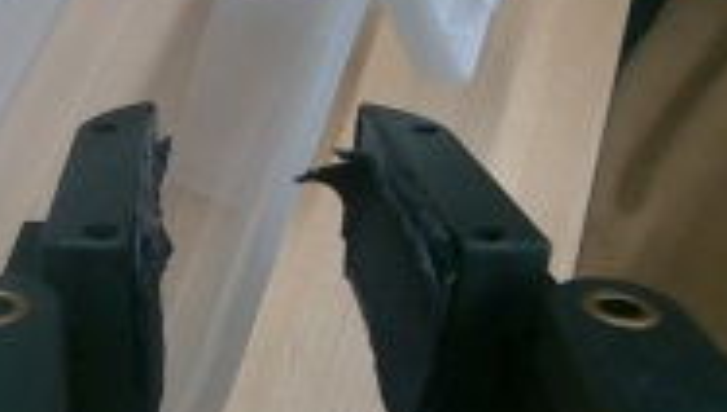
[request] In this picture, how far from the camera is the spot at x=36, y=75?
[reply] 8.8 inches
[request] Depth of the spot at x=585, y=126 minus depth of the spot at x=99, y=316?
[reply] 7.7 inches
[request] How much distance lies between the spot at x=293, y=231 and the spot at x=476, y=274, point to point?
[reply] 6.0 inches
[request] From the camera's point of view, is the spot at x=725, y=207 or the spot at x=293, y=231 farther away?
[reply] The spot at x=725, y=207
